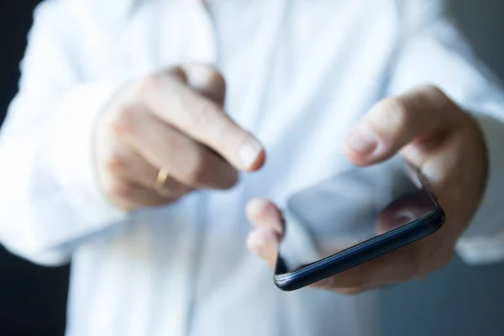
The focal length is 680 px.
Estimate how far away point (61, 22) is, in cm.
39.3
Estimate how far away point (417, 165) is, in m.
0.316
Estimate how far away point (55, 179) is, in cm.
33.9
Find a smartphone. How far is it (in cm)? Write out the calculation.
Position in the image: (353, 223)
Endpoints: (277, 256), (428, 187)
Apparent size = √((428 − 277)² + (256 − 187)²) = 166 px
Physical size ≈ 7.2 cm
Distance = focal length × physical size / apparent size = 680 × 7.2 / 166 = 29.5 cm
